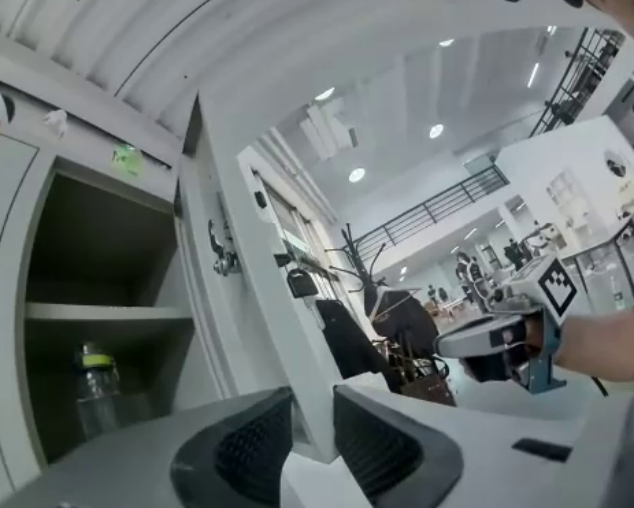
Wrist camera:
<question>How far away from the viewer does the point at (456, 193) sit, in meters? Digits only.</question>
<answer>5.522</answer>
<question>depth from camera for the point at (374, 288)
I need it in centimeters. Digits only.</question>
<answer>113.6</answer>
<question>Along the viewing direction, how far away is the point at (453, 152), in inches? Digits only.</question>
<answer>227.3</answer>
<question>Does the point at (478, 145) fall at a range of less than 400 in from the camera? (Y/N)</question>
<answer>Y</answer>
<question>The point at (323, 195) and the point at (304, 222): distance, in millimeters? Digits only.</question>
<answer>1046</answer>
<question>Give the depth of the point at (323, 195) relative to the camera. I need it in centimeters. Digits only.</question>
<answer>616.7</answer>
